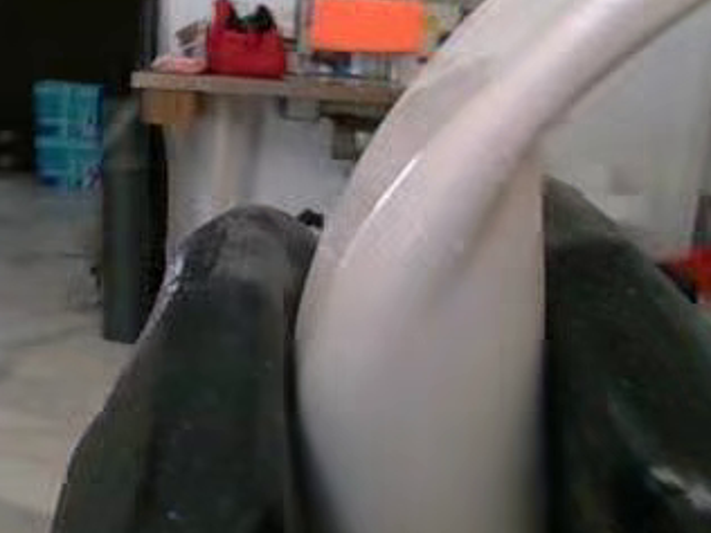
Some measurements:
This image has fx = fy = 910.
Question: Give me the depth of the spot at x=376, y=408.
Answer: 65 mm

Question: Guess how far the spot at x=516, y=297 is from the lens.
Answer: 67 mm

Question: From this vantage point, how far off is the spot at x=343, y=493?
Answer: 67 mm

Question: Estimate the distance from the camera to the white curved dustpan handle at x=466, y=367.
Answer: 66 mm

